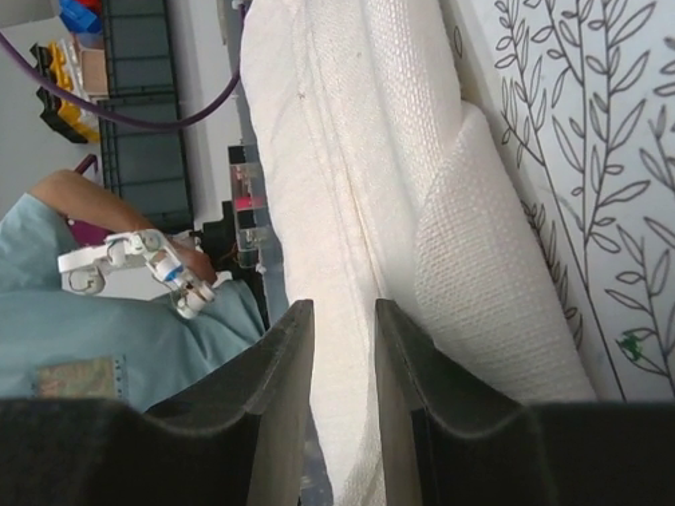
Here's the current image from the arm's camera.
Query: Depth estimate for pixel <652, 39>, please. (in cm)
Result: Roughly 5.8 cm from the viewpoint.
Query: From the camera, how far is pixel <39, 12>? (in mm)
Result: I'd say 1022 mm.
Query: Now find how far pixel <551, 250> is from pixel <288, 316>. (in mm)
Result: 66 mm or so.
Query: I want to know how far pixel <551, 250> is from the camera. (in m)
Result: Estimated at 0.083 m.
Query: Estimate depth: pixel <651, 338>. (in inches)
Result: Depth: 2.5 in.
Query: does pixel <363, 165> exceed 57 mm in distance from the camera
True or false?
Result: true
